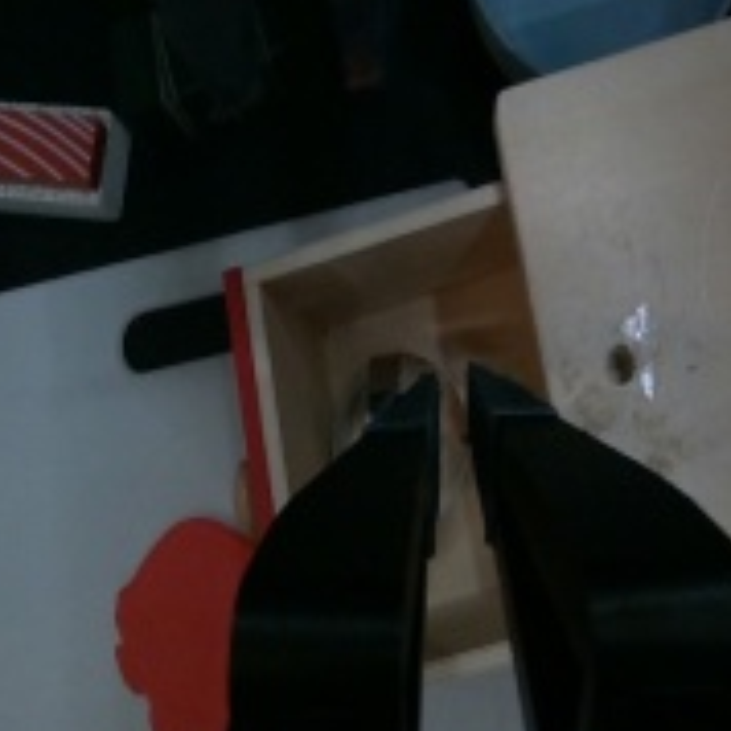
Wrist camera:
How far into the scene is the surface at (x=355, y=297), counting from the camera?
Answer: Approximately 0.260 m.
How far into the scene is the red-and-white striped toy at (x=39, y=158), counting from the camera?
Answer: Approximately 0.302 m.
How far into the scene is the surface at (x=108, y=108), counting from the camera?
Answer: Approximately 0.328 m.
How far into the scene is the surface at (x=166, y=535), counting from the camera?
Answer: Approximately 0.299 m.
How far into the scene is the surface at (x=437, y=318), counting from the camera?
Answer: Approximately 0.281 m.
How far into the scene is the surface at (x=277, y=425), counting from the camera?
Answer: Approximately 0.209 m.
